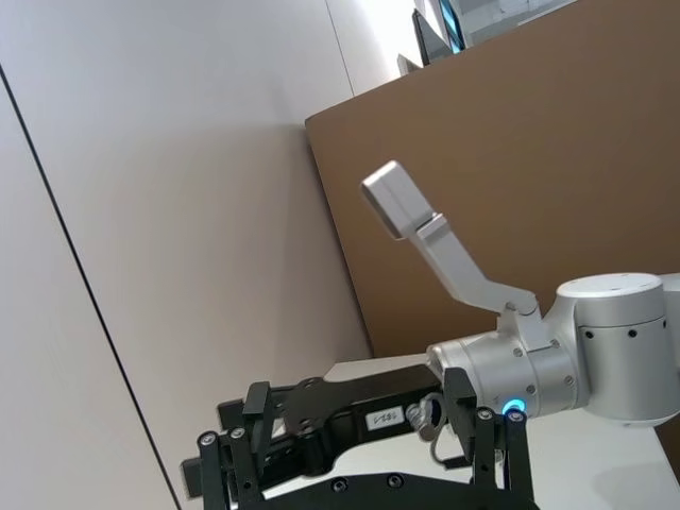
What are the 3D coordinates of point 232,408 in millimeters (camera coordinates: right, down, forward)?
(-78, 114, 298)

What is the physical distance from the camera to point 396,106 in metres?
0.821

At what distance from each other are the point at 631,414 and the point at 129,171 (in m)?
0.561

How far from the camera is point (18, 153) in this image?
419 millimetres

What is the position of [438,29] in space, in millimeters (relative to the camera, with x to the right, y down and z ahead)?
(656, -1494, 2832)

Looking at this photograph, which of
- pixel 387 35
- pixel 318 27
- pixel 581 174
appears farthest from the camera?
pixel 387 35

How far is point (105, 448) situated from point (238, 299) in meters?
0.278

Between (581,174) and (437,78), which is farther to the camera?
(437,78)

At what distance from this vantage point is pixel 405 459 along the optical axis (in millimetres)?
512

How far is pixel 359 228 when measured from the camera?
920 mm

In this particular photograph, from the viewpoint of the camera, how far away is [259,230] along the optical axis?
748mm

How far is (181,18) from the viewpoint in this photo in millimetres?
652

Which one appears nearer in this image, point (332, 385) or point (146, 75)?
point (332, 385)

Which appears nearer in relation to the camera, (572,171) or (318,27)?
(572,171)

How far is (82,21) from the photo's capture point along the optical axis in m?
0.502

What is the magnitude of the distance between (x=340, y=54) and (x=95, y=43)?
85.9 cm

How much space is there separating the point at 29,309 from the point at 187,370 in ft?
0.682

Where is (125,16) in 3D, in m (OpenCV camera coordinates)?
(-0.291, -0.313, 0.558)

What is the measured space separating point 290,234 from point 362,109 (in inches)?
11.52

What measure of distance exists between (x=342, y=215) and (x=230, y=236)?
0.317 metres

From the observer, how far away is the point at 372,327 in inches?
38.10

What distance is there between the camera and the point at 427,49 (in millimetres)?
2526

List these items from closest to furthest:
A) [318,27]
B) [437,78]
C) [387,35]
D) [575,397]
[575,397] < [437,78] < [318,27] < [387,35]
